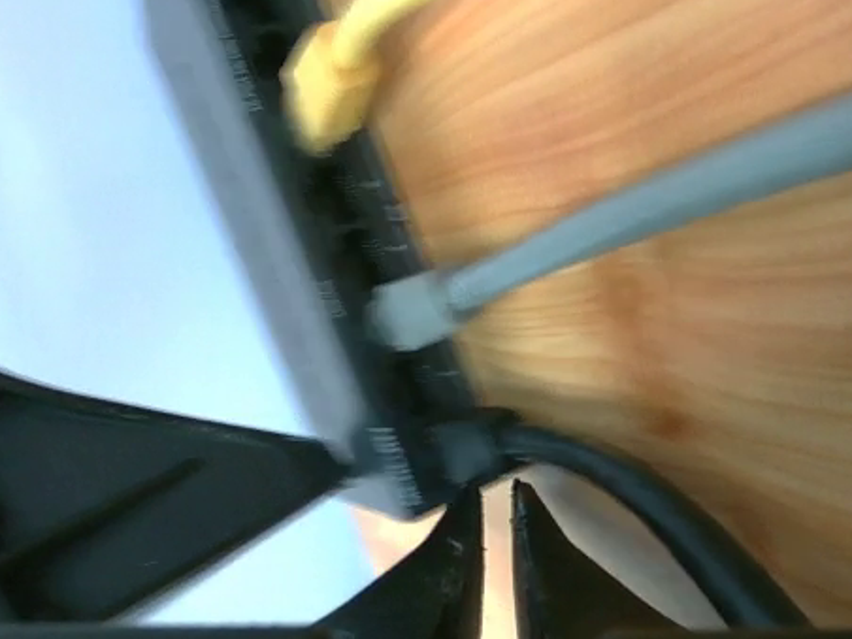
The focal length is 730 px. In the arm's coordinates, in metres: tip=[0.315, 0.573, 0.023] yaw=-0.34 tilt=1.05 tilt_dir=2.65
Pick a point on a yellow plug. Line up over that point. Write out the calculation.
Yellow plug: at (330, 72)
Going straight down, the gripper lands at: (541, 490)
Error right in the image ~ -0.047 m
Error up in the image ~ 0.073 m
Image right, in the arm's axes = (cos(yaw), sin(yaw)) = (cos(-0.34), sin(-0.34)) = (0.943, -0.333)
Image up, in the arm's axes = (-sin(yaw), cos(yaw)) = (0.333, 0.943)
Move = error right * image right + error up * image up = -0.047 * (0.943, -0.333) + 0.073 * (0.333, 0.943) = (-0.020, 0.084) m
Target = tip + move = (0.315, 0.573) + (-0.020, 0.084) = (0.295, 0.657) m
Length of the move = sqrt((-0.020)**2 + 0.084**2) = 0.086 m
Lined up before moving (within 0.02 m)? 0.086 >= 0.02, so no
